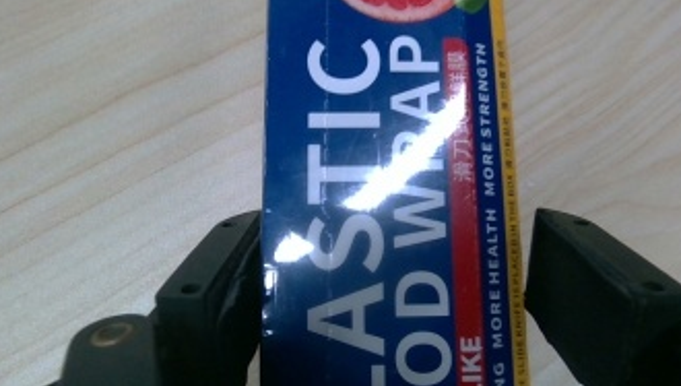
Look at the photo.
Which is the far one, the spot at (11, 320) or the spot at (527, 203)?
spot at (527, 203)

Find the depth of the spot at (114, 135). I need it in centimetres. Leave out the unit.
13.4

Quick one: depth of the spot at (9, 106)? I need it in centimetres. Leave out the unit.
13.2

Tell me the distance from the viewpoint to the spot at (83, 13). I need it in centimetres. Leave out the unit.
13.9

Compute the depth of the spot at (172, 89) in camera coordinates. I need it in centimetres. Leave out the unit.
13.8

How far would I have to move to get from the spot at (256, 7) to the spot at (114, 135) in a straight line? I need it in centimetres. Leave out the unit.
5.9

Distance from camera to the spot at (256, 7): does it exceed 6.2 centimetres? Write 1 for yes and 0 for no.
1

